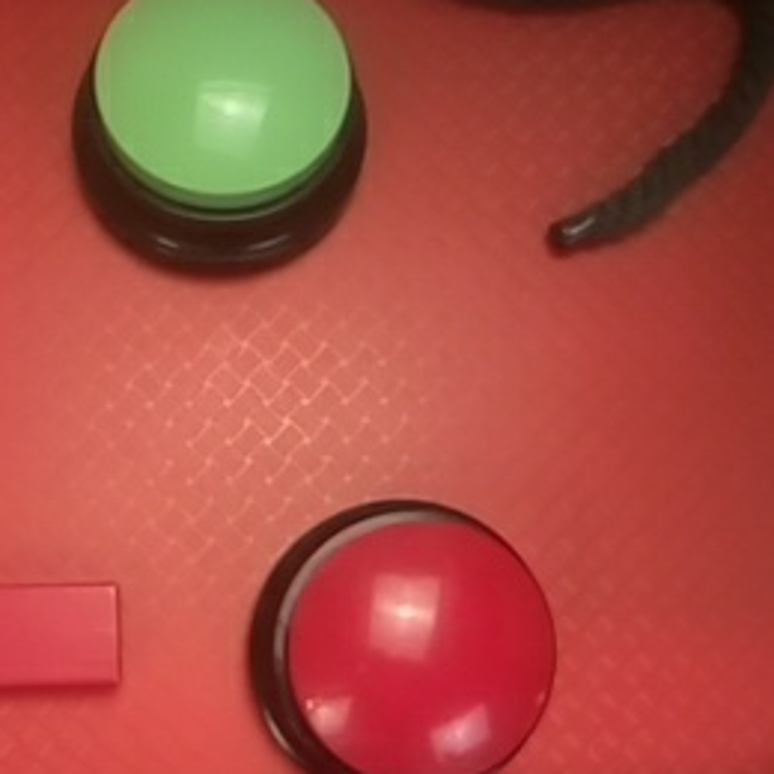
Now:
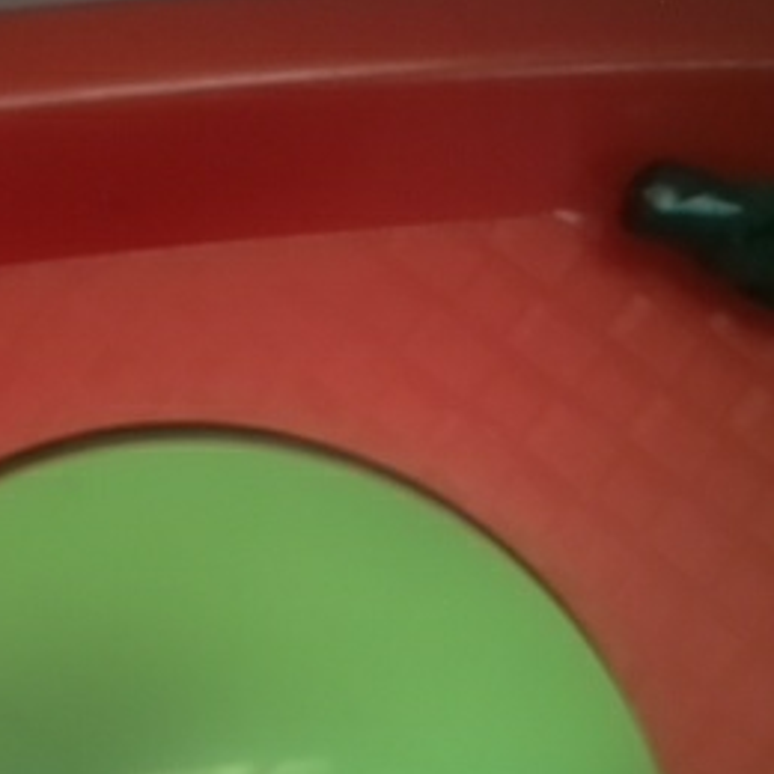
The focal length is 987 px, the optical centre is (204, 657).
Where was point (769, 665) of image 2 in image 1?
[426, 103]
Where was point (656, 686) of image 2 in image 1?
[383, 103]
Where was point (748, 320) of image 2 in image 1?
out of view
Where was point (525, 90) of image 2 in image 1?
out of view
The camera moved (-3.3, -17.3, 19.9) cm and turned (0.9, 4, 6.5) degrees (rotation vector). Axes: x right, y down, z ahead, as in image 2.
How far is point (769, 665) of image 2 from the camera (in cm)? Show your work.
Same point in image 1: (426, 103)
Lens distortion: too large to triangulate
Estimated depth ≈ 10.3 cm
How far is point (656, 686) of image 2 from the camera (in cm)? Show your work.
Same point in image 1: (383, 103)
Lens distortion: too large to triangulate
Estimated depth ≈ 10.2 cm
